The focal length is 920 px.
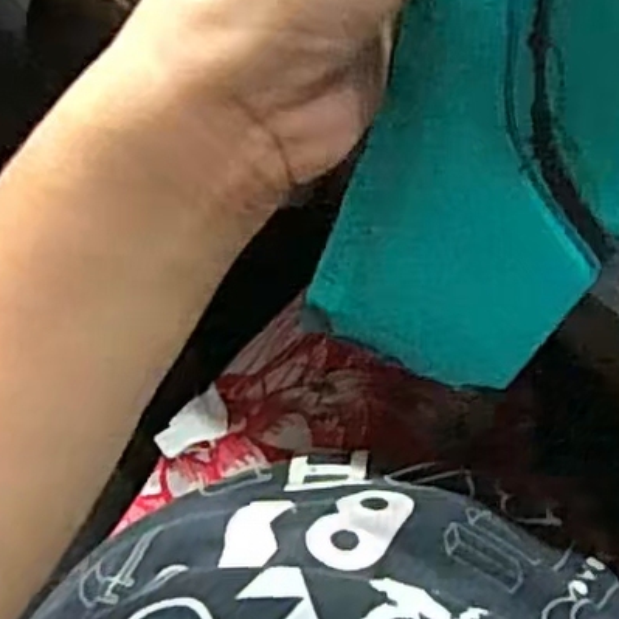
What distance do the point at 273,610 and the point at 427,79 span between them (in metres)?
0.195

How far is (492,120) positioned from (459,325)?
0.223 ft

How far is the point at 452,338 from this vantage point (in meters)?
0.282

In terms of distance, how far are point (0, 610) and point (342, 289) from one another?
13.4 cm

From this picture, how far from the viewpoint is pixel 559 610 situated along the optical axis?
1.090 feet

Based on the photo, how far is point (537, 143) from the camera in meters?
0.235

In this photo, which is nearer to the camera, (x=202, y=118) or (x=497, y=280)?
(x=202, y=118)

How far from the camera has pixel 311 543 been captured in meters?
0.357

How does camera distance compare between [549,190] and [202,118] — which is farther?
[549,190]

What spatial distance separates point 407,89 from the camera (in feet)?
0.822

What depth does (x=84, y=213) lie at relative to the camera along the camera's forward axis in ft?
0.731

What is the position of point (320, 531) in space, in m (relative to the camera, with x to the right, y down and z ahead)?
(0.005, 0.086, 0.359)

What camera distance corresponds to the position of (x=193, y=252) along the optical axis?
0.234 meters

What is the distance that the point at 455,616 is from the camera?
12.34 inches

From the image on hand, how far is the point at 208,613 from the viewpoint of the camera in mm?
338

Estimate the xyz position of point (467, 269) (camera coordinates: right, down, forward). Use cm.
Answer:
(4.7, -1.2, 26.8)

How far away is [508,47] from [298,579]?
0.671 ft

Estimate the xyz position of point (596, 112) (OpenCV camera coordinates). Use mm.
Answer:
(72, -50, 224)

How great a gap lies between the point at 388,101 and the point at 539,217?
5.3 cm
